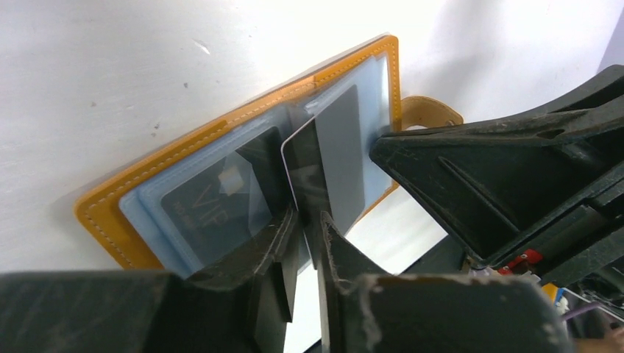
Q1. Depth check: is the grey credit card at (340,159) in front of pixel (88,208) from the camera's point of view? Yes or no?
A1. no

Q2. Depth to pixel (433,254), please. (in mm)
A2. 331 mm

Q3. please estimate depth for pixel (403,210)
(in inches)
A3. 9.9 in

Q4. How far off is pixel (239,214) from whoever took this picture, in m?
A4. 0.136 m

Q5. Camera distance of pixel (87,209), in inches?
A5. 3.9 in

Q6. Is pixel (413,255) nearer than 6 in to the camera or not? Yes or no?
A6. no

